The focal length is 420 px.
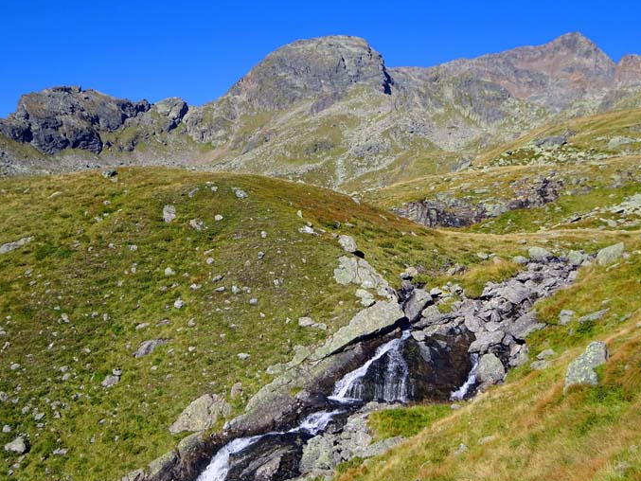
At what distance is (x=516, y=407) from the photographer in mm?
20862

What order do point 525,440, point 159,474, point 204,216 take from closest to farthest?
point 525,440
point 159,474
point 204,216

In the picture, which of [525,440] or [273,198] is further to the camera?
[273,198]

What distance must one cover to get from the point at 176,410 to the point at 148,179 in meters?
37.9

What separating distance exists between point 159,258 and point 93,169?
3085 centimetres

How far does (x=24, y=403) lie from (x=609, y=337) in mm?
37202

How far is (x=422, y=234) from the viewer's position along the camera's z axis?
6191cm

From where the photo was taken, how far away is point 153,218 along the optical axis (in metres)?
48.4

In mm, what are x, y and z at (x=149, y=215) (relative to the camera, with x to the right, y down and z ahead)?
(-19848, -2898, 48600)

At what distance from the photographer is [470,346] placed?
3550cm

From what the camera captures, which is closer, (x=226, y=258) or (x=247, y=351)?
(x=247, y=351)

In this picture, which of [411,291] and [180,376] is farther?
[411,291]

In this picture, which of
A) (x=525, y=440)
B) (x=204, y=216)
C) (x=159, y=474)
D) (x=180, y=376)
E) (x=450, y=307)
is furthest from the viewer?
(x=204, y=216)

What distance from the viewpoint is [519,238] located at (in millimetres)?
60422

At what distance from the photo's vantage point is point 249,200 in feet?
174

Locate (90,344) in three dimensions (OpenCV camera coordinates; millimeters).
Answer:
(-18523, 8347, 33774)

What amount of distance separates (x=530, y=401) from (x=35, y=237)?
4742 centimetres

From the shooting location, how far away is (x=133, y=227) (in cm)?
4641

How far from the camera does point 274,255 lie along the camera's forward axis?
1689 inches

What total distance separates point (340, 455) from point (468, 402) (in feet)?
32.1

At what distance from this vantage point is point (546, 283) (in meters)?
42.0

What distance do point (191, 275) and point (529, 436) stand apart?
32.0 meters

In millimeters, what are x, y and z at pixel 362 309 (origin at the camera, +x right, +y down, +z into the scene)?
(3617, 5981, 36778)
